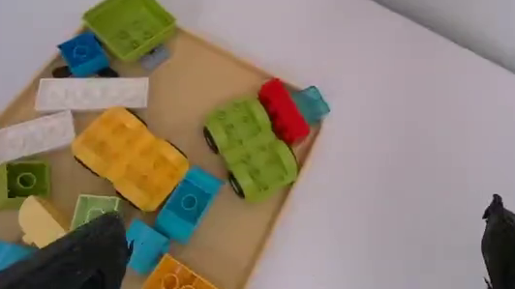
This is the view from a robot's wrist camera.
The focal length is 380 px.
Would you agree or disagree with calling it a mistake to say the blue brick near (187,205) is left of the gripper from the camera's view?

disagree

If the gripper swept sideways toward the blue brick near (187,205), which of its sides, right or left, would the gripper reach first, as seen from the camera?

right

